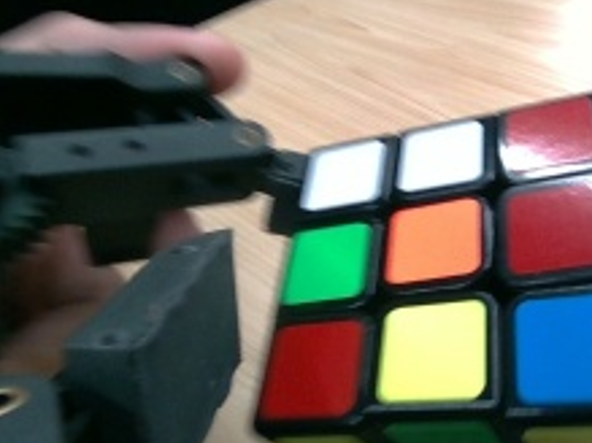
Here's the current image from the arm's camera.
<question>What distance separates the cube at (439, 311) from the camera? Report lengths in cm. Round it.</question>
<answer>Around 9 cm.</answer>
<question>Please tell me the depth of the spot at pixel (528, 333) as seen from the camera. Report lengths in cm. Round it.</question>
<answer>Estimated at 8 cm.</answer>
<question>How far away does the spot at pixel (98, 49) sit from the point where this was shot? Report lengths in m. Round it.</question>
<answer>0.13 m, roughly.</answer>
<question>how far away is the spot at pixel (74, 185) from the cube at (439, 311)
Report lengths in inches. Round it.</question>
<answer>They're about 3 in apart.</answer>
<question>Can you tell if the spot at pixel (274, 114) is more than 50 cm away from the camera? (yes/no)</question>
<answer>no</answer>
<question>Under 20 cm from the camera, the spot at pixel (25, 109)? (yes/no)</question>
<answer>yes</answer>
